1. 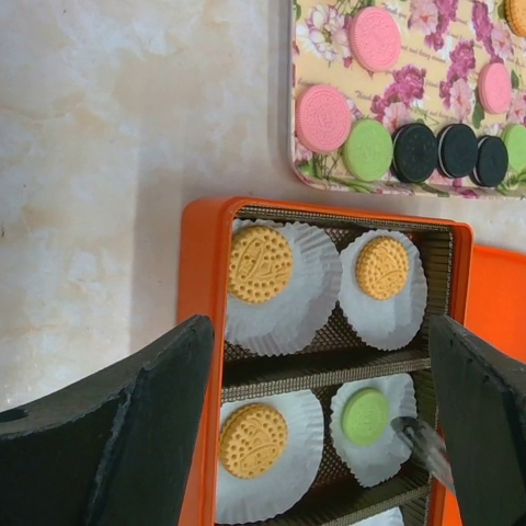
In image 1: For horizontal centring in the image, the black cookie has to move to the left.
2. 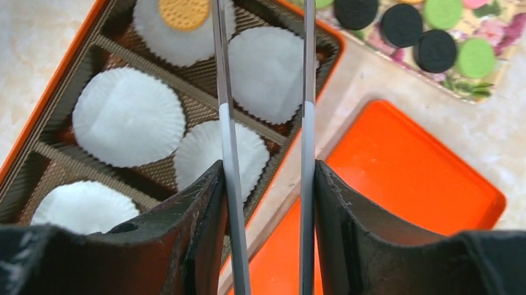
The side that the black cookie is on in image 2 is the right.
